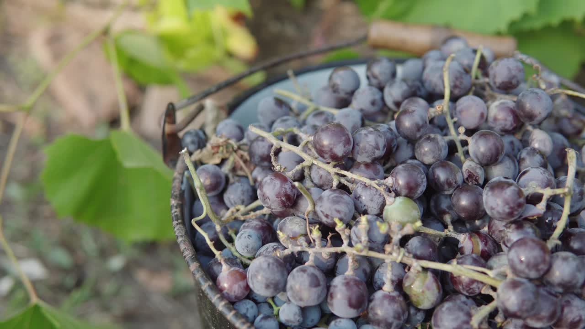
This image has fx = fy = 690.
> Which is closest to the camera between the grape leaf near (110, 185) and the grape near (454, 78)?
the grape
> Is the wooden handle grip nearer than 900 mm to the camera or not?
yep
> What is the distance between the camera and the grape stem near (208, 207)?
266 mm
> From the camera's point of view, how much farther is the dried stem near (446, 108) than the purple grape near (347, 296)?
45 mm
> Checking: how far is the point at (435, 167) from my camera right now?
272 mm
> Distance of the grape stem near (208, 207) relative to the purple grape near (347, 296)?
64 mm
